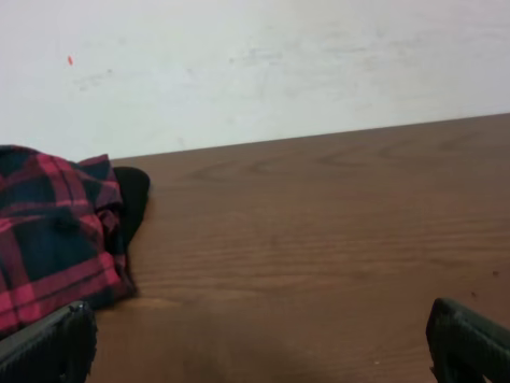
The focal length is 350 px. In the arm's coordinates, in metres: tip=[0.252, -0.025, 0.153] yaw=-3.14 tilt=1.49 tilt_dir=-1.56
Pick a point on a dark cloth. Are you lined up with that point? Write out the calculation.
Dark cloth: pixel (16, 245)
Going straight down, the gripper lands: below the picture
Gap right in the picture ≈ -0.185 m
Gap up in the picture ≈ 0.140 m
Picture right, in the arm's axes = (cos(yaw), sin(yaw)) = (cos(-3.14), sin(-3.14)) = (-1.000, -0.002)
Picture up, in the arm's axes = (-sin(yaw), cos(yaw)) = (0.002, -1.000)
Move = gap right × picture right + gap up × picture up = -0.185 × (-1.000, -0.002) + 0.140 × (0.002, -1.000) = (0.185, -0.140) m
Target = tip + move = (0.252, -0.025) + (0.185, -0.140) = (0.437, -0.165) m
Length of the move = √(0.185² + (-0.140)²) = 0.232 m
Lined up (within 0.02 m)? 0.232 ≥ 0.02, so no
